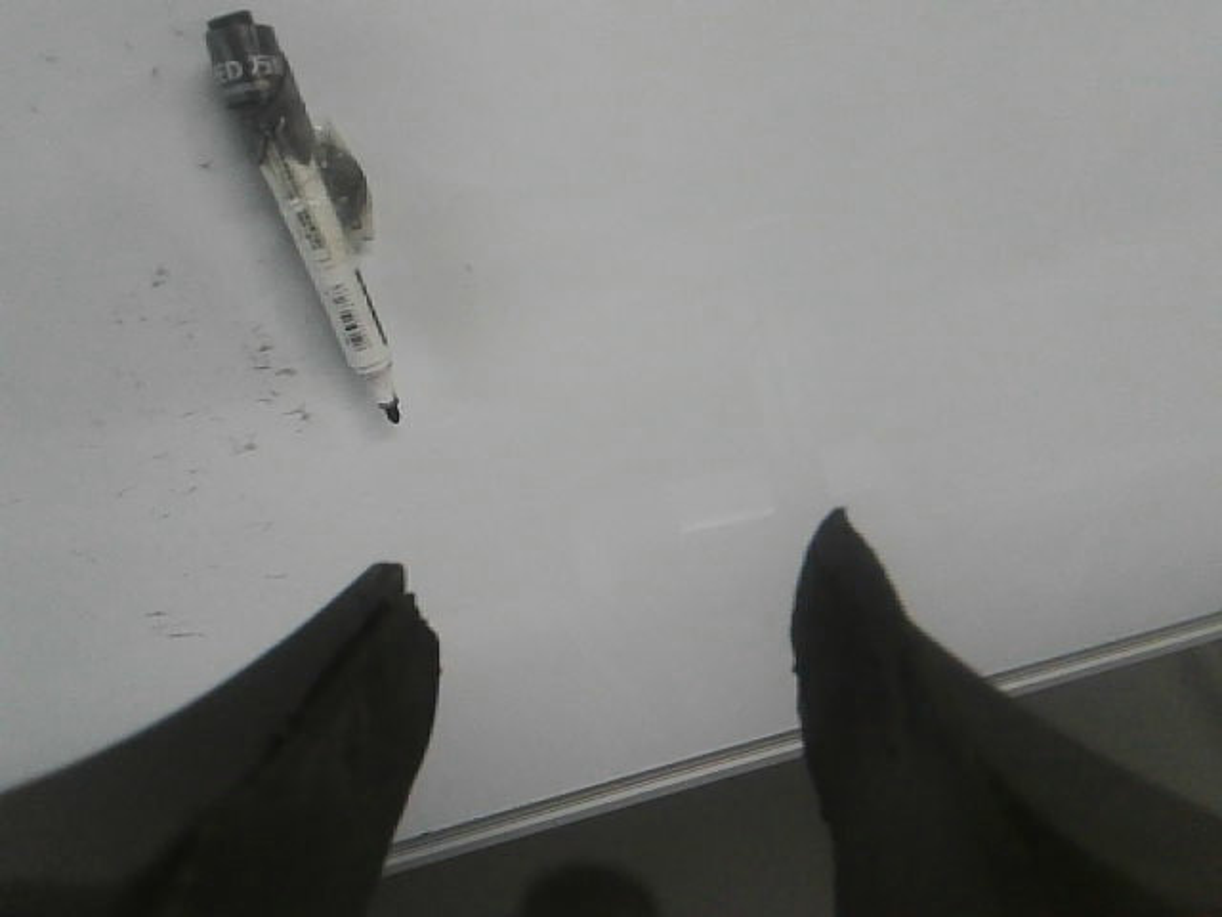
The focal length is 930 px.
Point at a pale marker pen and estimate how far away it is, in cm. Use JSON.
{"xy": [312, 172], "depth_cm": 28.5}
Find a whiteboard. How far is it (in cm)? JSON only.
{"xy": [722, 272], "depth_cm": 34.9}
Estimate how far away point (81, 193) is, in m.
0.295
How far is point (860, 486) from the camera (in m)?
0.406
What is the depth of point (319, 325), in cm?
32.8
